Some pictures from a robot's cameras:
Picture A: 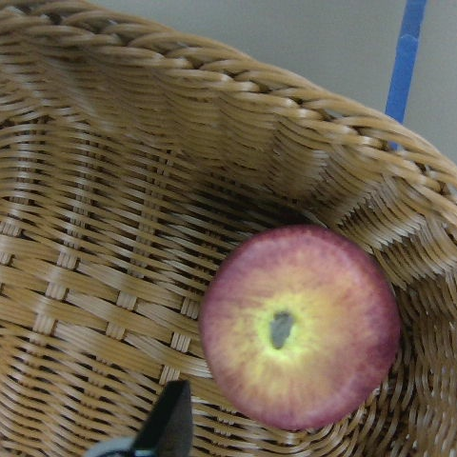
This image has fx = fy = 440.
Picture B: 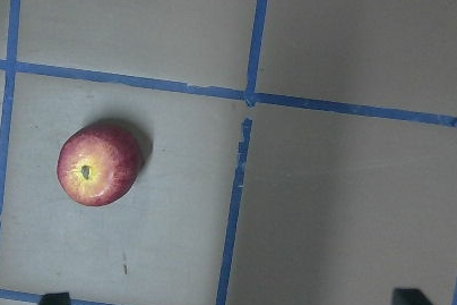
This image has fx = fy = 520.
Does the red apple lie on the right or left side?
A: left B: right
A
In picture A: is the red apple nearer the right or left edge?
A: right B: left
A
